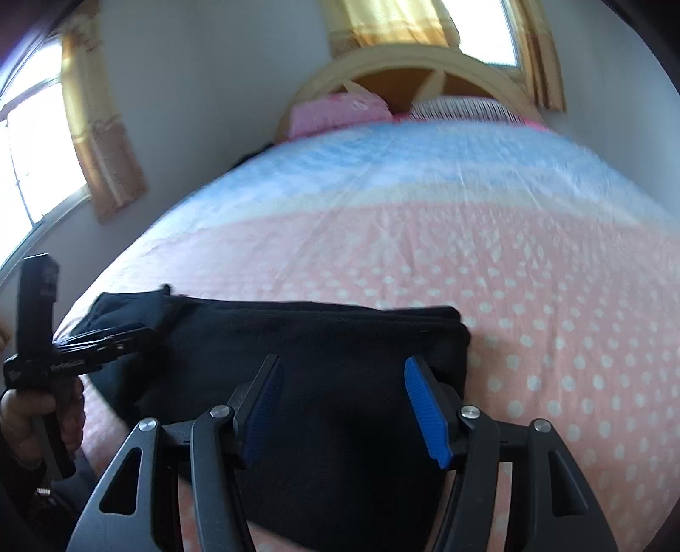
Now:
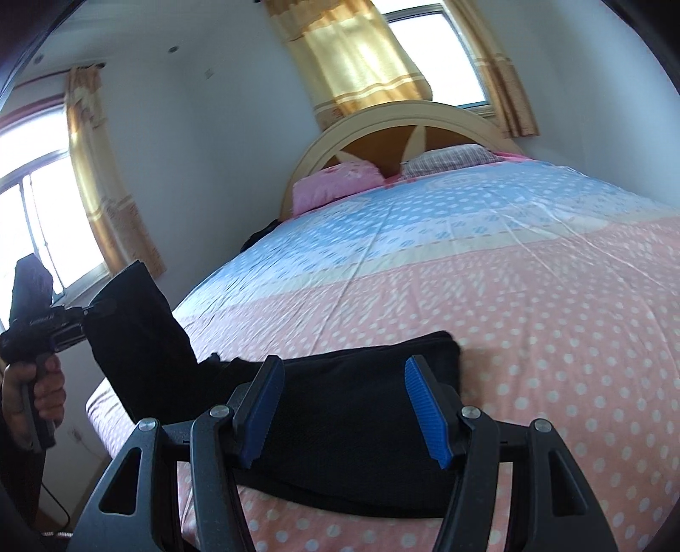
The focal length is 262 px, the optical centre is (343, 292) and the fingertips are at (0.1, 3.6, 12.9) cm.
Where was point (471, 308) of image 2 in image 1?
[484, 275]
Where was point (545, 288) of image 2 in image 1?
[574, 275]
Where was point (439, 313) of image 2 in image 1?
[440, 273]
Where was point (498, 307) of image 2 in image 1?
[518, 283]
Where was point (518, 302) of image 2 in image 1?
[543, 284]
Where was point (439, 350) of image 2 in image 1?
[444, 336]
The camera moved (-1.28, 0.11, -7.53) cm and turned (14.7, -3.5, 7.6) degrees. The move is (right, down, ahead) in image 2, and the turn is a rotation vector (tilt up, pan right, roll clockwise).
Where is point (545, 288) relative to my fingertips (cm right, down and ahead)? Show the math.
In image 1: (574, 275)
Lens distortion: too large to triangulate
Depth by eye ~ 22.9 cm
Right of the camera ~ 22.5 cm
Down from the camera ~ -0.4 cm
Offset = (right, down, depth) - fingertips = (22.5, -0.4, 22.9) - (0.1, 3.6, 12.9) = (22.4, -4.0, 10.0) cm
Between the fingers? no
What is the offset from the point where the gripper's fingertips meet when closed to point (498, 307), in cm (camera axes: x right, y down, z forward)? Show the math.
In image 1: (518, 283)
Lens distortion: noticeable, but triangulation still works here
Corrected for the turn = (518, 283) rotated by (-14.7, 3.5, -7.6) degrees = (546, 326)
Parallax in x = 546 - 498 = 48 px
Pixels from centre = 546 - 343 = 203 px
Depth = (focal length * move right - pixels from centre * move ahead) / parallax = (262 * (-1.28) - 203 * (-7.53)) / 48 = (-335.36 - (-1528.59)) / 48 = 1193.23 / 48 = 24.9 cm
Right of the camera ~ 16.8 cm
Down from the camera ~ 1.6 cm
Offset = (right, down, depth) - fingertips = (16.8, 1.6, 24.9) - (0.1, 3.6, 12.9) = (16.7, -2.0, 12.0) cm
Between the fingers? no
